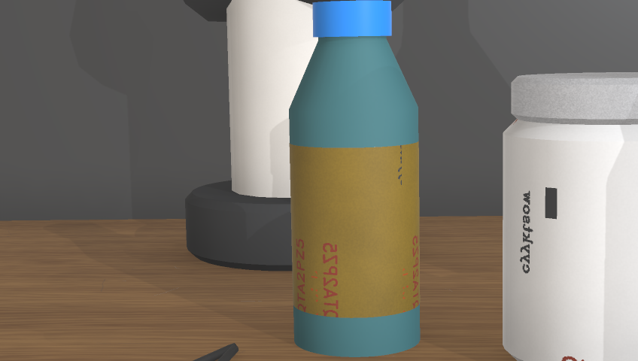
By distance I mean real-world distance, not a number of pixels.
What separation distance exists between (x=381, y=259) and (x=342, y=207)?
0.081 ft

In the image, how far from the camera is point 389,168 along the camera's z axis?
398 mm

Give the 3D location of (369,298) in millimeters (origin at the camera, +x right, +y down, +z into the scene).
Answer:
(19, 44, 401)

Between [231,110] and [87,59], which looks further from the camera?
[87,59]

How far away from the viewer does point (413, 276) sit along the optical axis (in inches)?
16.22

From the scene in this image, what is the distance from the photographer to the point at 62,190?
0.736 metres

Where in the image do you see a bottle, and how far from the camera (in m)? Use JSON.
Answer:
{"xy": [354, 189], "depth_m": 0.396}

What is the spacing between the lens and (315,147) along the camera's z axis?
0.398 meters

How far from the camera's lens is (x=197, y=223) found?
0.581 metres

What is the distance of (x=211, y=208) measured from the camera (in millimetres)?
569

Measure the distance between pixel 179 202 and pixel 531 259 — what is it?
15.83 inches

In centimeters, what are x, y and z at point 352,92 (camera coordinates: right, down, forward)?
(1.2, -3.2, 39.4)

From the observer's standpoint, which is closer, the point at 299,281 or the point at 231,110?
the point at 299,281

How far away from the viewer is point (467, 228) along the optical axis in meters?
0.676

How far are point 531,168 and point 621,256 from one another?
0.135 feet

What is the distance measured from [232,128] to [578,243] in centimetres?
28.5

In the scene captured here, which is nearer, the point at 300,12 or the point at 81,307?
the point at 81,307

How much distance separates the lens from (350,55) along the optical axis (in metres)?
0.399
